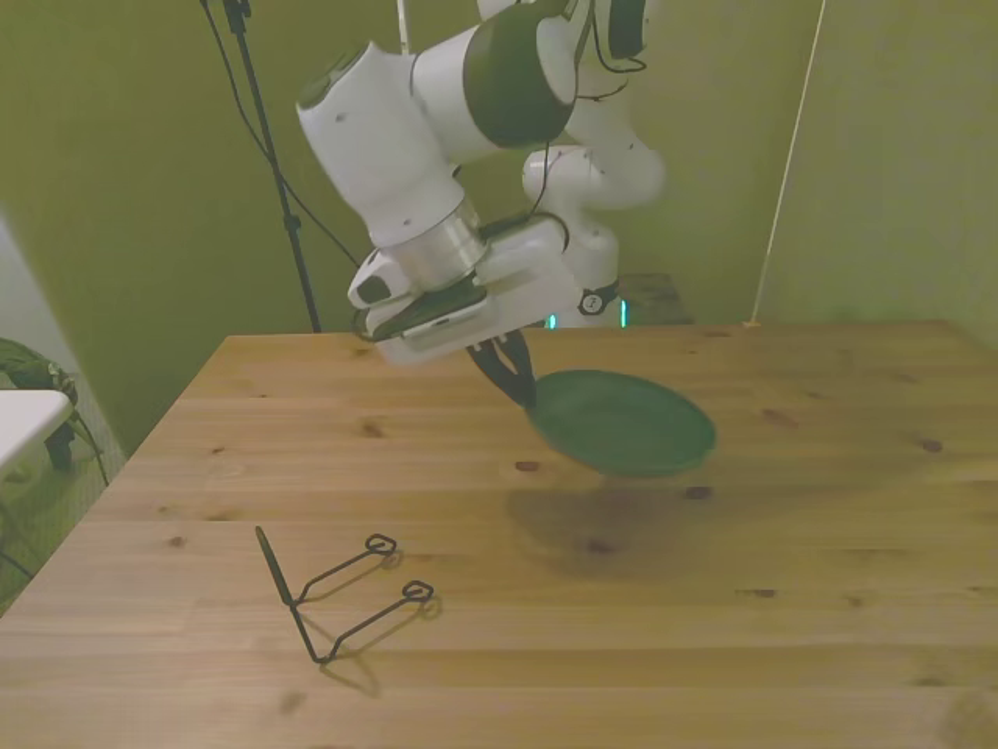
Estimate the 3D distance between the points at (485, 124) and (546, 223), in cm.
8.9
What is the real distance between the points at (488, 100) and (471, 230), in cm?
9.7
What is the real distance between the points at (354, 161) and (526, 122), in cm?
12.9
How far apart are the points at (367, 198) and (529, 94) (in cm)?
14.0
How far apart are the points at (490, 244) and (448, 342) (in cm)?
10.5
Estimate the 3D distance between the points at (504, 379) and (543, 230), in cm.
16.2
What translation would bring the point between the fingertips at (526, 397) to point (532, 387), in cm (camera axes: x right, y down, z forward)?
0.6, -1.0, -1.0
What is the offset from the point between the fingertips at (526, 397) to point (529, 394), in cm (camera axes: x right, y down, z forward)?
0.2, -0.4, -1.8
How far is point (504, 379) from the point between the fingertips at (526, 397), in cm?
3.9
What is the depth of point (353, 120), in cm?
41.8
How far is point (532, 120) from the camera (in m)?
0.45
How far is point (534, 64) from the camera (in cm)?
42.8
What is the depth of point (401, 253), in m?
0.48
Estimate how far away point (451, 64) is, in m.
0.45
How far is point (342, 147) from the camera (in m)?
0.43
